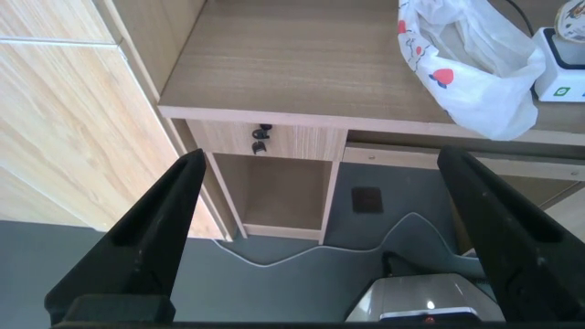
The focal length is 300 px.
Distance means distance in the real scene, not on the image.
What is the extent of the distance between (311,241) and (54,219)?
89.7 cm

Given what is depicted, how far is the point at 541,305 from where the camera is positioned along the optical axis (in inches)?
3.00

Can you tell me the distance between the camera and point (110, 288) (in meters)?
0.071

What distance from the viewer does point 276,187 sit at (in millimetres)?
1101

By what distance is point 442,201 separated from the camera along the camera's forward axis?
3.936 feet

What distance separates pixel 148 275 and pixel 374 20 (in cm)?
68.6

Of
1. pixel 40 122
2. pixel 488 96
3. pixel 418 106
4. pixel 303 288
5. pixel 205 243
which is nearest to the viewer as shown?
pixel 488 96

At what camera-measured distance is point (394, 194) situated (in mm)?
1218

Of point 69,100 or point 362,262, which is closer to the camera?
point 69,100

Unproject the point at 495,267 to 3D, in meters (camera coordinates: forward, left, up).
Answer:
(0.094, -0.064, -0.030)

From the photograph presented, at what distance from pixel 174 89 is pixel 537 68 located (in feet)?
1.924

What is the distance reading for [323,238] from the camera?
103.7 centimetres

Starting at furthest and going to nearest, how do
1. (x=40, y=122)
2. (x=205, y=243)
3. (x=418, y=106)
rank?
(x=205, y=243), (x=40, y=122), (x=418, y=106)

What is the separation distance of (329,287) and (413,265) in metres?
0.309

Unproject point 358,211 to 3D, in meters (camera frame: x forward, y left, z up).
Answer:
(1.180, -0.259, -0.156)

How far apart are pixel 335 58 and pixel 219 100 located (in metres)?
0.229

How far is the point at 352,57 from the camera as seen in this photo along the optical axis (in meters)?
0.567

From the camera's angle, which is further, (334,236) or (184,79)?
(334,236)

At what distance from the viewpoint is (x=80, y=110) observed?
523 mm

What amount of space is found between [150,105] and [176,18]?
0.581ft

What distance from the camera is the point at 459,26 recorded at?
597mm

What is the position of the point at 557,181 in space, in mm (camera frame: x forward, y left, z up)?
(678, -595, -21)

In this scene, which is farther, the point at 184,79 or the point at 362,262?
the point at 362,262
